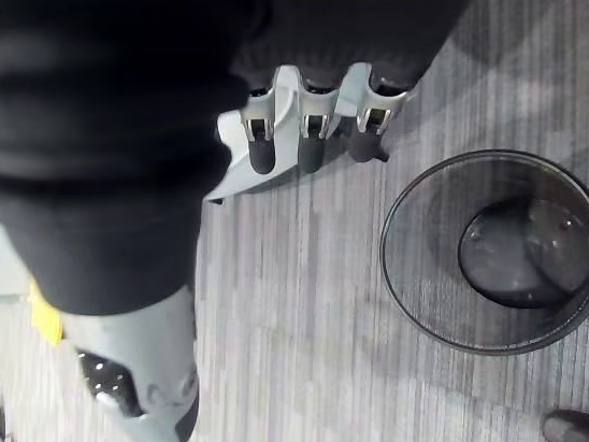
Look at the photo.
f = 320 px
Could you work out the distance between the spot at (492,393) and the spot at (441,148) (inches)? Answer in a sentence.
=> The 3D distance between the spot at (492,393) and the spot at (441,148) comes to 16.6 inches.
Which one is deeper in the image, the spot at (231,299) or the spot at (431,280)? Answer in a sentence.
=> Given the spot at (431,280) and the spot at (231,299), the farther one from the lens is the spot at (231,299).
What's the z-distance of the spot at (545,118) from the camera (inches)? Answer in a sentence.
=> The spot at (545,118) has a depth from the camera of 20.8 inches.
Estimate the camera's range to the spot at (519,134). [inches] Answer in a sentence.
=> The distance from the camera to the spot at (519,134) comes out to 21.6 inches.
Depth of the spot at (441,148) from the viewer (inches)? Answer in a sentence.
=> The spot at (441,148) lies at roughly 24.6 inches from the camera.
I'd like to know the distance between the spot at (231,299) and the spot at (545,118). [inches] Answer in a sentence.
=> The estimated distance from the spot at (545,118) to the spot at (231,299) is 33.3 inches.
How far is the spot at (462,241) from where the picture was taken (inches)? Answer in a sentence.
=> The camera sees the spot at (462,241) at a depth of 22.8 inches.
